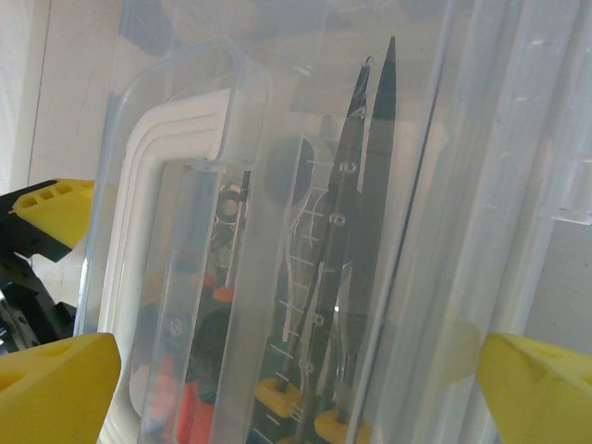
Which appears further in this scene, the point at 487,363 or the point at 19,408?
the point at 487,363

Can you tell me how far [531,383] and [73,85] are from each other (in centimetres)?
59.8

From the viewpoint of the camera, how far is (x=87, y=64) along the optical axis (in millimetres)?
472

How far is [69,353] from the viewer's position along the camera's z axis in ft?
0.254

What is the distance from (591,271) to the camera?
0.141 m

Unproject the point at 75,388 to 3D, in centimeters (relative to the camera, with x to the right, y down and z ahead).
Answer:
(-4.7, 3.6, 7.8)

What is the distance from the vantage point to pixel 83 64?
1.580 feet

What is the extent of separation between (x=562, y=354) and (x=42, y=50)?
774mm

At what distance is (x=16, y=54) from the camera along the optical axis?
586 millimetres

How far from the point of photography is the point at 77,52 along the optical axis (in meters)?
0.498

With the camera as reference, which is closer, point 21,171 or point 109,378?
point 109,378

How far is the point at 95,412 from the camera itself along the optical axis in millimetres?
85

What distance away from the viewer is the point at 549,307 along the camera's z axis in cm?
14.9

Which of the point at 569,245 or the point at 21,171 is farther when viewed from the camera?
the point at 21,171

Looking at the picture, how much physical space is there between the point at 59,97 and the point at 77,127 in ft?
0.302

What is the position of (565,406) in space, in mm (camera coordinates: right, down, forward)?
(50, 34, 66)
